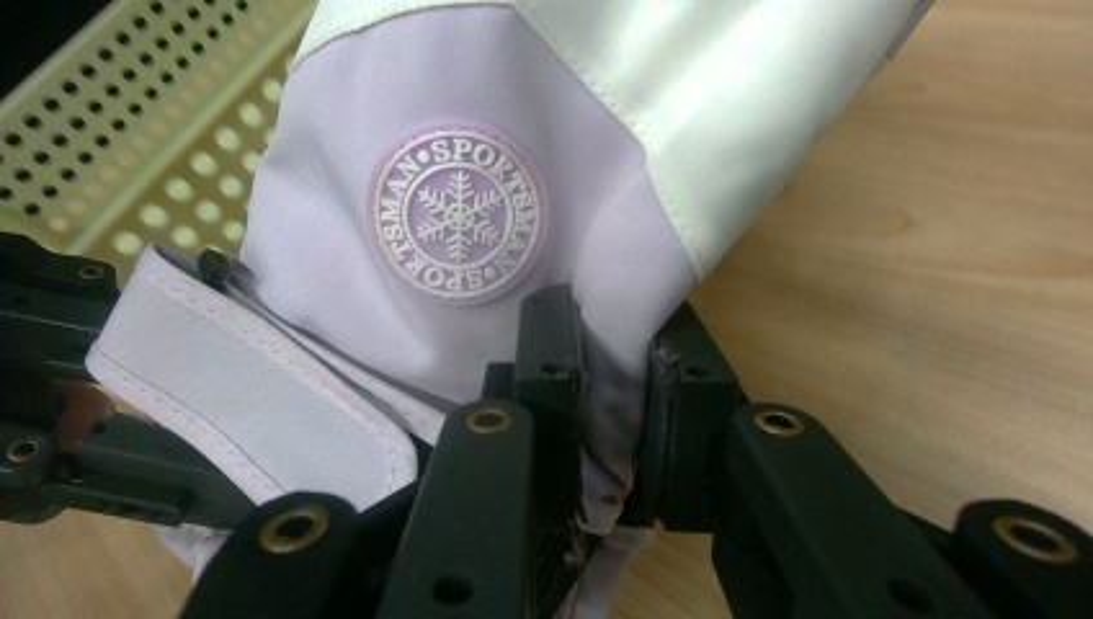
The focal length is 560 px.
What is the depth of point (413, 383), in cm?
10.0
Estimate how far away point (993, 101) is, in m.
0.203
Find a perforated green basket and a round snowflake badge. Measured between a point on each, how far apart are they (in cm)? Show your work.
Perforated green basket: at (145, 181), depth ≈ 22.5 cm
Round snowflake badge: at (457, 199), depth ≈ 9.0 cm
Gap across the image ≈ 15.2 cm
Depth gap = 22.5 − 9.0 = 13.5 cm
Distance = √(gap across the image² + depth gap²) = √(15.2² + 13.5²) = 20.3 cm
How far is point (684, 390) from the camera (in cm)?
7.6
